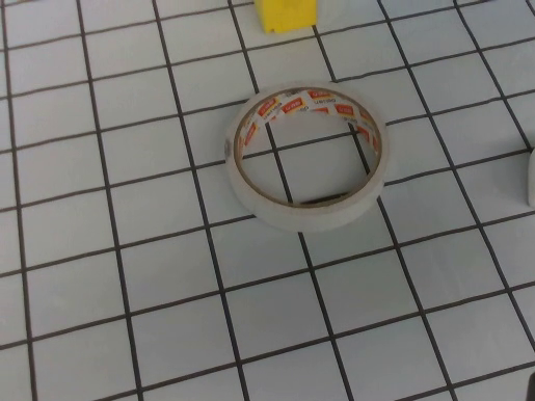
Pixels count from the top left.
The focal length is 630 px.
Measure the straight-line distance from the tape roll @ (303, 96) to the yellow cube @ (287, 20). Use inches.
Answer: 2.8
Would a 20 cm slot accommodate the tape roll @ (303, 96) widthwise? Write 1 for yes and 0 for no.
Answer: 1
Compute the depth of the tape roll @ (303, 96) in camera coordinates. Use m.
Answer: 0.390
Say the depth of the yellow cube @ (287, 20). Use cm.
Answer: 42.5
